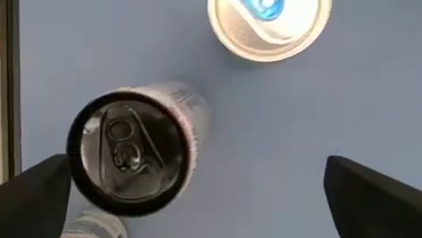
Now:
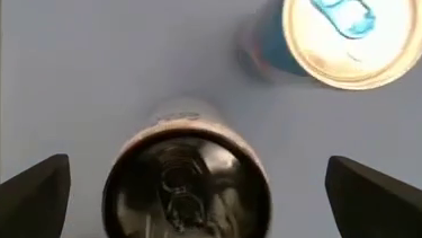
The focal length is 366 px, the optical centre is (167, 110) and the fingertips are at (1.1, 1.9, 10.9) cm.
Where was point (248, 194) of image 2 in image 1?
[175, 140]
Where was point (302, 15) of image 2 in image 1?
[225, 3]
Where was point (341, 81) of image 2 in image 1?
[262, 55]
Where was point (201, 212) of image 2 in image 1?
[138, 156]
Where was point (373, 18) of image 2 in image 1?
[282, 1]
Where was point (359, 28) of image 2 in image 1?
[271, 11]
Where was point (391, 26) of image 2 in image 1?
[299, 6]
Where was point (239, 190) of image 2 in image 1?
[168, 136]
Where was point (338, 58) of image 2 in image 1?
[256, 35]
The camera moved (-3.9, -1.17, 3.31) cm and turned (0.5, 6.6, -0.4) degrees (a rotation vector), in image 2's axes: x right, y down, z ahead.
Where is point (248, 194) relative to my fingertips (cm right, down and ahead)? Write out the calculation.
Match in image 1: (175, 140)
Lens distortion: small
Without the rotation = (175, 140) rotated by (-0.5, -6.6, 0.4) degrees = (133, 143)
Parallax in x = 133 - 248 = -115 px
Pixels from centre = 133 - 167 = -34 px
Depth = (focal length * move right - pixels from centre * move ahead) / parallax = (366 * (-3.9) - (-34) * 3.31) / (-115) = (-1427.4 - (-112.54)) / (-115) = -1314.86 / (-115) = 11.4 cm
Right of the camera = (x - centre x) * depth / focal length = (248 - 167) * 11.4 / 366 = 2.5 cm
Down from the camera = (y - centre y) * depth / focal length = (194 - 110) * 11.4 / 366 = 2.6 cm
From the fingertips = (right, down, depth) - fingertips = (2.5, 2.6, 11.4) - (1.1, 1.9, 10.9) = (1.4, 0.7, 0.5) cm
Between the fingers? yes
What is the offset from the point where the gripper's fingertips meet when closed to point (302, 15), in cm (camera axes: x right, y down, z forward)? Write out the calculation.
Match in image 1: (225, 3)
Lens distortion: small
Without the rotation = (225, 3) rotated by (-0.5, -6.6, 0.4) degrees = (183, 8)
Parallax in x = 183 - 302 = -119 px
Pixels from centre = 183 - 167 = 16 px
Depth = (focal length * move right - pixels from centre * move ahead) / parallax = (366 * (-3.9) - 16 * 3.31) / (-119) = (-1427.4 - 52.96) / (-119) = -1480.36 / (-119) = 12.4 cm
Right of the camera = (x - centre x) * depth / focal length = (302 - 167) * 12.4 / 366 = 4.6 cm
Down from the camera = (y - centre y) * depth / focal length = (15 - 110) * 12.4 / 366 = -3.2 cm
From the fingertips = (right, down, depth) - fingertips = (4.6, -3.2, 12.4) - (1.1, 1.9, 10.9) = (3.5, -5.1, 1.5) cm
Between the fingers? no
